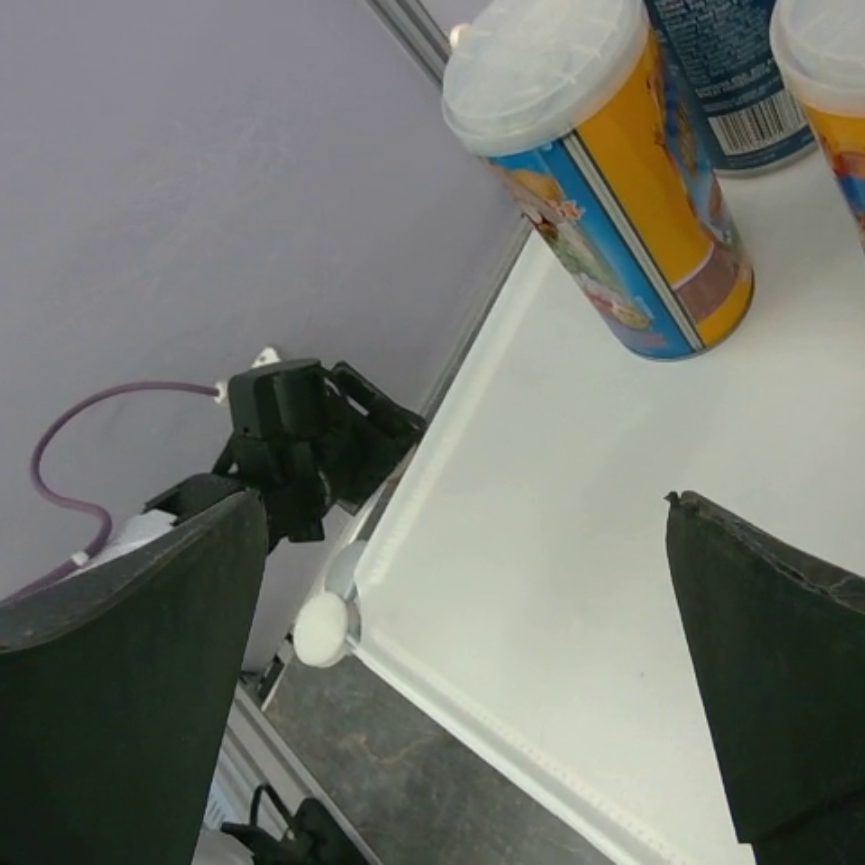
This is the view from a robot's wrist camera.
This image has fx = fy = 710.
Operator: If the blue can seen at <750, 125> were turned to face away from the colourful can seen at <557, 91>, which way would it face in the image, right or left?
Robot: right
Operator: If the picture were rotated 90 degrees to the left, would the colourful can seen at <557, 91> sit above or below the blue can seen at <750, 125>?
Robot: below
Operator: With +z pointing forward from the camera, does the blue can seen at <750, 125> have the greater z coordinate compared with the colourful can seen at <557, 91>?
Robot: yes
